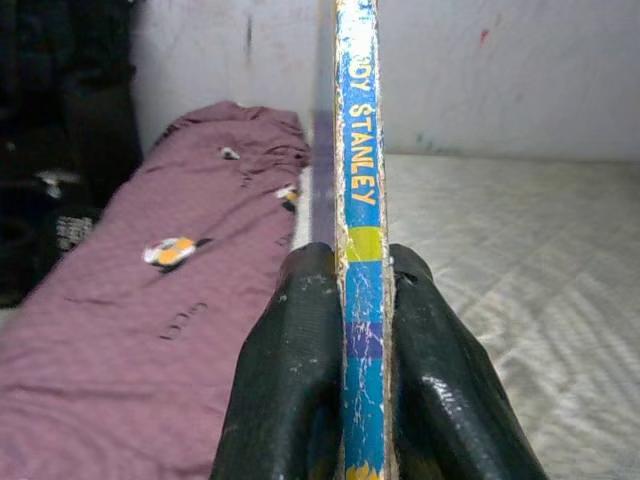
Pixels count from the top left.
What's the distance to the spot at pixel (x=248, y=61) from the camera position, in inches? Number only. 49.6
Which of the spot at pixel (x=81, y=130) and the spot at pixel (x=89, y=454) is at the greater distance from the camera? spot at pixel (x=81, y=130)
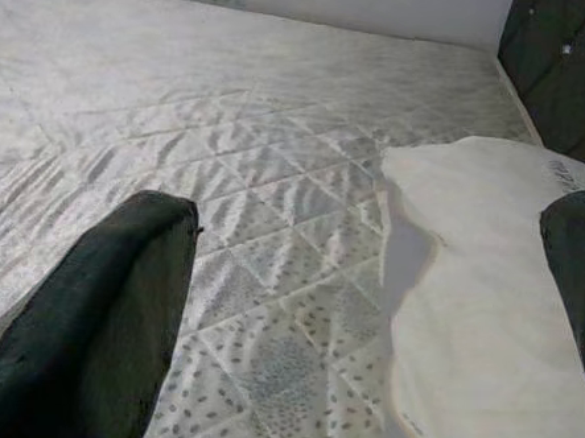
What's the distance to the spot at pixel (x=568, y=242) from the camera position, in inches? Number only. 3.7
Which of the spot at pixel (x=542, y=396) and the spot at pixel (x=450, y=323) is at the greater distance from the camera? spot at pixel (x=450, y=323)
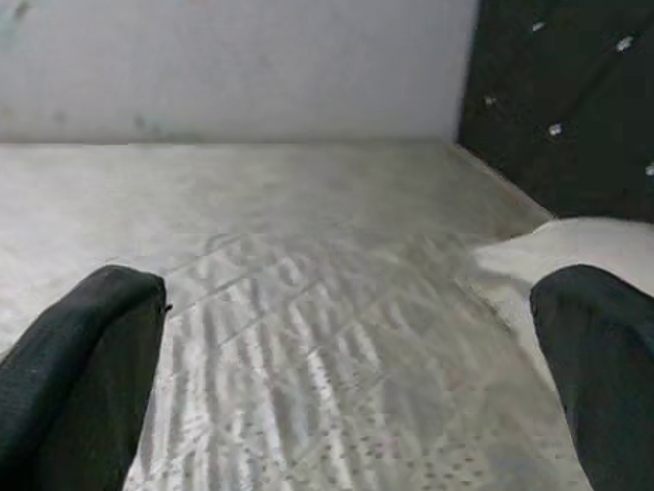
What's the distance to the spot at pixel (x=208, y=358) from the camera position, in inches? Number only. 27.5
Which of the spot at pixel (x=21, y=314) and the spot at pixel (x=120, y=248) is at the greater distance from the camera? spot at pixel (x=120, y=248)
